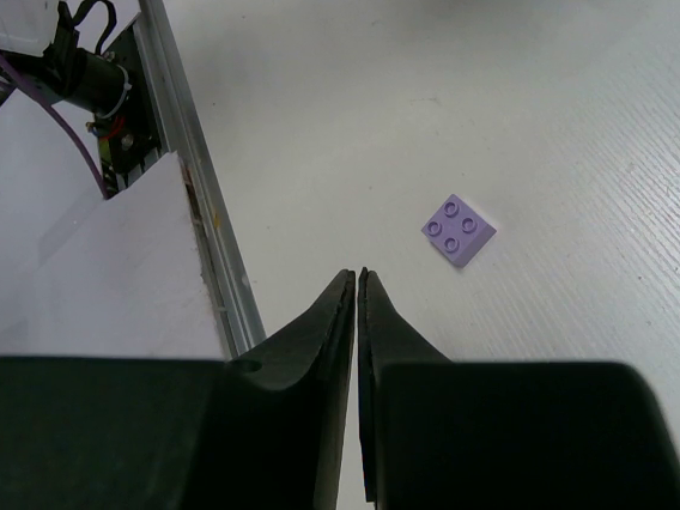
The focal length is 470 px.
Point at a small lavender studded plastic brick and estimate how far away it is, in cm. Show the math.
Position in the image: (457, 231)
Endpoints: (436, 213), (478, 250)
Size in pixels = √((478 - 436)² + (250 - 213)²) = 56 px
True size ≈ 3.5 cm
Depth = focal length × true size / size in pixels = 470 × 3.5 / 56 = 29.4 cm
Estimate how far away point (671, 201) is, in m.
0.248
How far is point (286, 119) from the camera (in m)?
0.415
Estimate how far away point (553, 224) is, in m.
0.276
